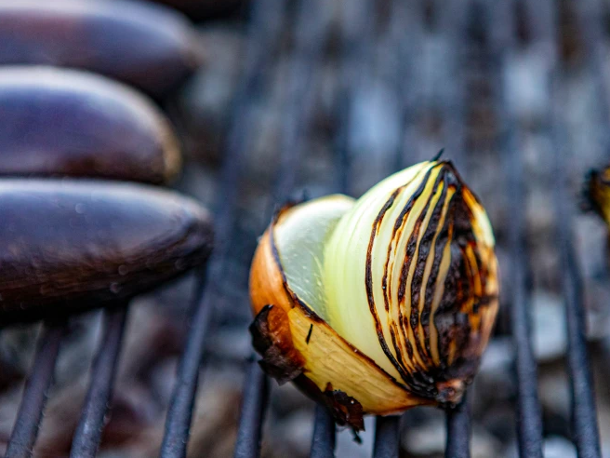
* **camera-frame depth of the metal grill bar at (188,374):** 31.0 cm.
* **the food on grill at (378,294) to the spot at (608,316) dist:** 15.6 cm.
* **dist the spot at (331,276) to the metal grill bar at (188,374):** 6.7 cm.
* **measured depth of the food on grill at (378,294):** 26.6 cm.
